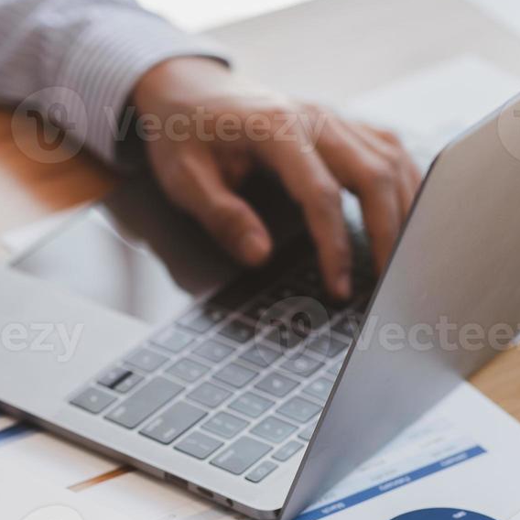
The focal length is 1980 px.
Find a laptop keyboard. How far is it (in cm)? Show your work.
Pixel: (234, 373)
Edges: (94, 416), (363, 305)
Apparent span = √((363 - 94)² + (416 - 305)²) = 291 px
Physical span ≈ 12.8 cm
Distance = focal length · physical span / apparent span = 1980 · 12.8 / 291 = 87.1 cm
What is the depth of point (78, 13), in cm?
107.9
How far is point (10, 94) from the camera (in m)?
1.094
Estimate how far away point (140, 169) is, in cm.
103.5
